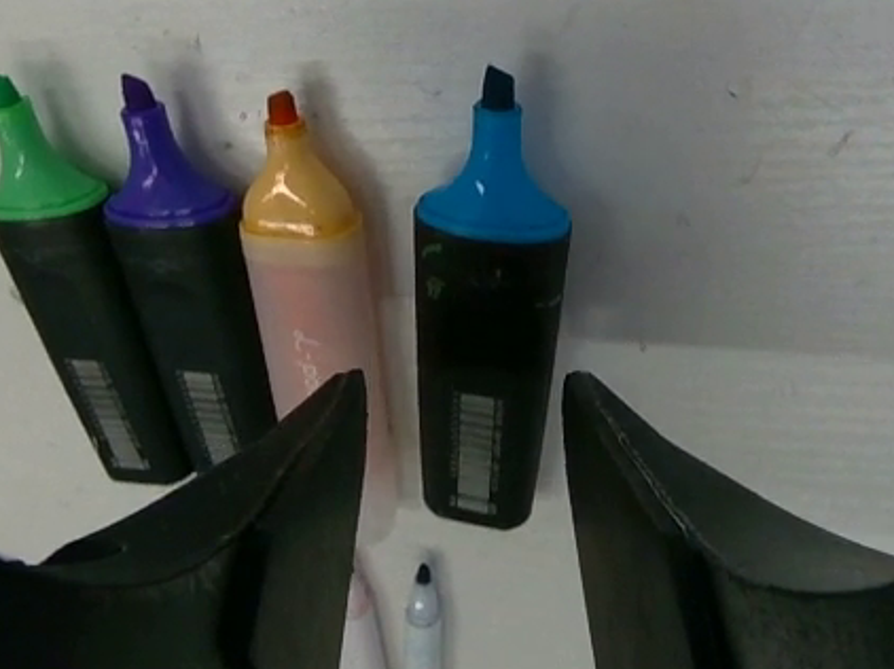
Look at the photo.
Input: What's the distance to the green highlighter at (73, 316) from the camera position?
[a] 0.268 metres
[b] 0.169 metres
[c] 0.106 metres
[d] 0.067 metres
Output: [b] 0.169 metres
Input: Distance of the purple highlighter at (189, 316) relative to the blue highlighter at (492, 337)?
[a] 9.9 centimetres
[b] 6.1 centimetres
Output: [b] 6.1 centimetres
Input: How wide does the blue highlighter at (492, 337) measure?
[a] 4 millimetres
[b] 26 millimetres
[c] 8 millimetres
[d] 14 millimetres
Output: [b] 26 millimetres
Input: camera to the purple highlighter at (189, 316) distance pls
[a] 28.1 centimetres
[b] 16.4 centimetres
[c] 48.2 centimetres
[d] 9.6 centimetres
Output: [b] 16.4 centimetres
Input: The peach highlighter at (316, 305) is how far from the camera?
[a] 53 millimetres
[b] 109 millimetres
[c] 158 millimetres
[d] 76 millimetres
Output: [c] 158 millimetres
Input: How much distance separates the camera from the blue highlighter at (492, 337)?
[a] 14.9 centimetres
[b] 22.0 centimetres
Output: [a] 14.9 centimetres
